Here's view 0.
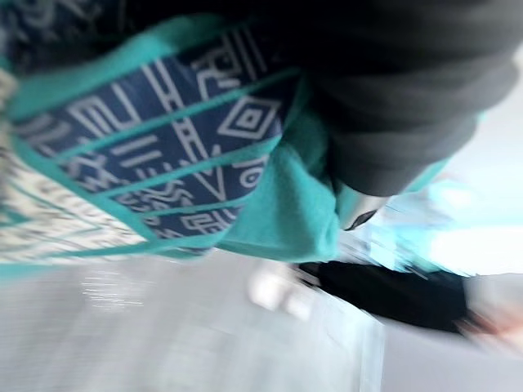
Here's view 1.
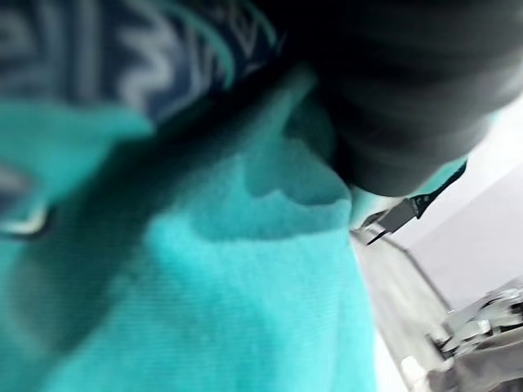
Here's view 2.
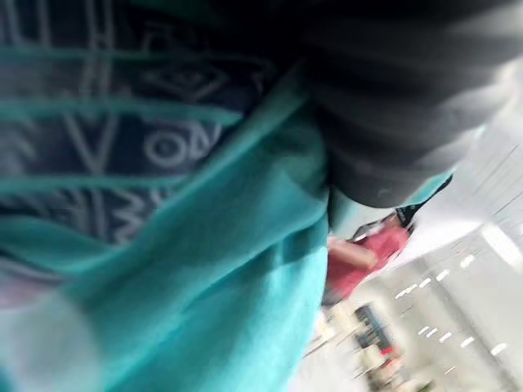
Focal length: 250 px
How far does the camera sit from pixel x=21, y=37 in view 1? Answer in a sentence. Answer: The photo places pixel x=21, y=37 in view 1 at a depth of 2.4 inches.
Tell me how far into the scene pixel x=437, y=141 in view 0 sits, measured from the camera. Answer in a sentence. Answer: The estimated depth of pixel x=437, y=141 in view 0 from the camera is 3.3 inches.
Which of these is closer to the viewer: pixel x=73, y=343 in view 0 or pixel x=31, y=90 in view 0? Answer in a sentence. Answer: Between pixel x=73, y=343 in view 0 and pixel x=31, y=90 in view 0, the one that comes first in depth is pixel x=31, y=90 in view 0.
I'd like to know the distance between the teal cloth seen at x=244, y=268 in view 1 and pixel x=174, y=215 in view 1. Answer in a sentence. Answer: The vector from the teal cloth seen at x=244, y=268 in view 1 to pixel x=174, y=215 in view 1 has a length of 1.0 inches.
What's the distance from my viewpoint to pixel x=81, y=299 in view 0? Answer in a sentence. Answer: The distance from the camera to pixel x=81, y=299 in view 0 comes out to 28.3 inches.
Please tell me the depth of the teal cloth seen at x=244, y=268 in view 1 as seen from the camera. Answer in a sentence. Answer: The estimated depth of the teal cloth seen at x=244, y=268 in view 1 from the camera is 2.5 inches.
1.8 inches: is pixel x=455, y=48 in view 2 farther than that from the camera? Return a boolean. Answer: true
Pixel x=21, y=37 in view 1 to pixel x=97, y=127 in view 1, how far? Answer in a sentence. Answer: The distance separating pixel x=21, y=37 in view 1 and pixel x=97, y=127 in view 1 is roughly 1.0 inches.
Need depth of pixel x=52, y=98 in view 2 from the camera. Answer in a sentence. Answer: By my estimate, pixel x=52, y=98 in view 2 is 3.7 inches from the camera.
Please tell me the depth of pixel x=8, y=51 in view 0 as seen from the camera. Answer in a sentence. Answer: Looking through the camera, pixel x=8, y=51 in view 0 is about 3.6 inches away.
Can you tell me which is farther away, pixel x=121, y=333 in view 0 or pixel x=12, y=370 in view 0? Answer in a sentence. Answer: Between pixel x=121, y=333 in view 0 and pixel x=12, y=370 in view 0, the object deeper in the scene is pixel x=121, y=333 in view 0.
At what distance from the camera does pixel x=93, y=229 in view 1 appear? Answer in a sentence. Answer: Pixel x=93, y=229 in view 1 lies at roughly 3.1 inches from the camera.
